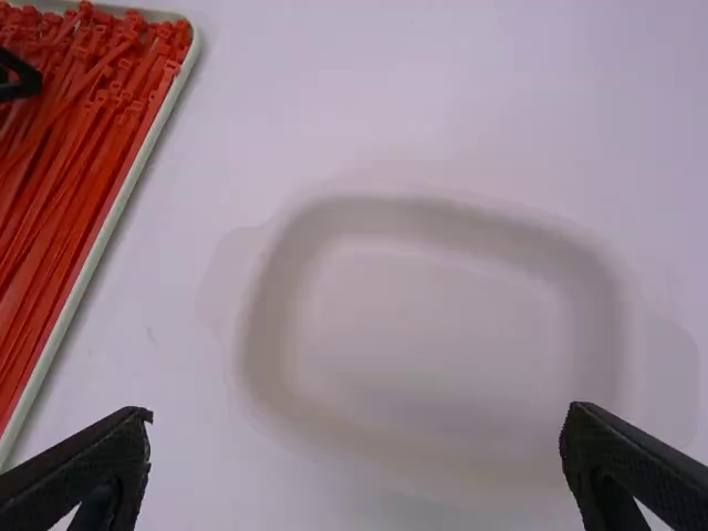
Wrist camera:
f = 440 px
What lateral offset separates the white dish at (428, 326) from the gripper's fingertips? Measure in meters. 0.040 right
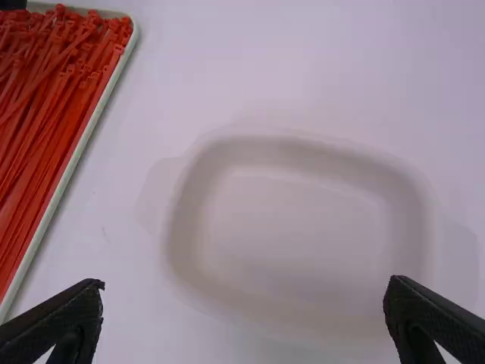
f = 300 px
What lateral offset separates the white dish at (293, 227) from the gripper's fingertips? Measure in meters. 0.040 right
